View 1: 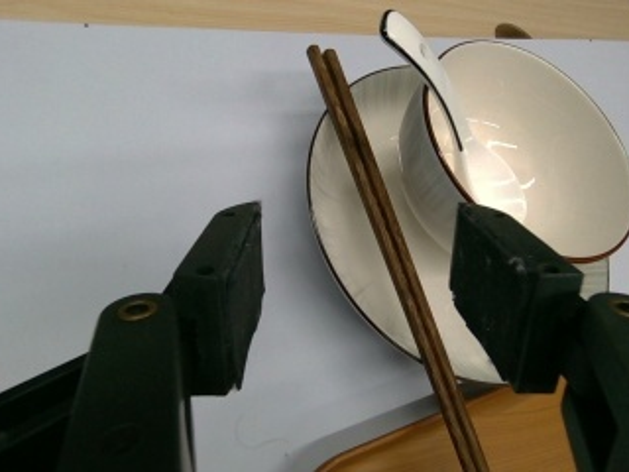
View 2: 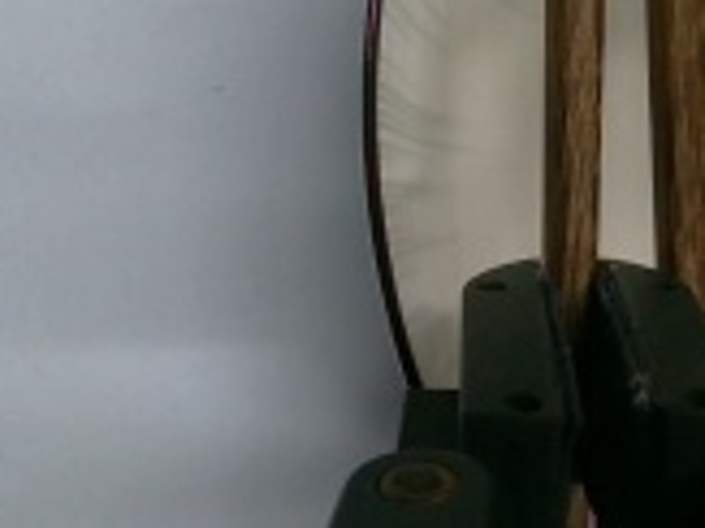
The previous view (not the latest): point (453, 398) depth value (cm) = 16.5
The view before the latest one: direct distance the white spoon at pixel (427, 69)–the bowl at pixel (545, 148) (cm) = 9.6
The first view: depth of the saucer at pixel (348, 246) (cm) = 21.1
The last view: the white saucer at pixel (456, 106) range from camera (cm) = 12.0
